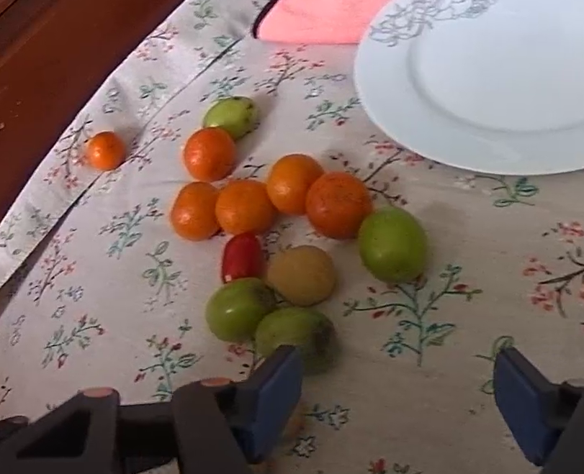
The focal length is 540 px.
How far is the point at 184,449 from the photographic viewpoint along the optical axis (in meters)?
0.07

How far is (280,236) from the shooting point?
28.1 centimetres

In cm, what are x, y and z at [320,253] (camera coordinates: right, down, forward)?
(1.2, 0.7, 23.7)

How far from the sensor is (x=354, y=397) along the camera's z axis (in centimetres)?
21.0

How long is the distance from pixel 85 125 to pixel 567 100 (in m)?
0.35

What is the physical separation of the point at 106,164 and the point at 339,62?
191 millimetres

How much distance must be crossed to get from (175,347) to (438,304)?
135mm

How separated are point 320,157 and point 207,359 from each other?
127 millimetres

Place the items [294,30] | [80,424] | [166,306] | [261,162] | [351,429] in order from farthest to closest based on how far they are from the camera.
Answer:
[294,30] → [261,162] → [166,306] → [351,429] → [80,424]

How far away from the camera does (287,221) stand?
0.28 m

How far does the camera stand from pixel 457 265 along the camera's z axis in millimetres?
222

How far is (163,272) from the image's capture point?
304 millimetres

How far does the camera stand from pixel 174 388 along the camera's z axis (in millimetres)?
253

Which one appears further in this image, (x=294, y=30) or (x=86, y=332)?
(x=294, y=30)

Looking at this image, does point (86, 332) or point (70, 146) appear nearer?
point (86, 332)

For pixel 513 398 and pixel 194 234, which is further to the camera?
pixel 194 234

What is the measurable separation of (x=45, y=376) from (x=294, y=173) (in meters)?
0.20

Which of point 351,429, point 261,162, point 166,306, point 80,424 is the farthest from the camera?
point 261,162

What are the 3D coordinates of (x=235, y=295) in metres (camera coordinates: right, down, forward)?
(-0.025, 0.026, 0.237)

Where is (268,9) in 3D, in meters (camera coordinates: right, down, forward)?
(-0.023, -0.171, 0.382)

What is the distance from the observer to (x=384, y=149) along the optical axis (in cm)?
27.8

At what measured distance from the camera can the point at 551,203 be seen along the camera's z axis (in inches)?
8.56

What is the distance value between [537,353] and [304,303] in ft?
0.34
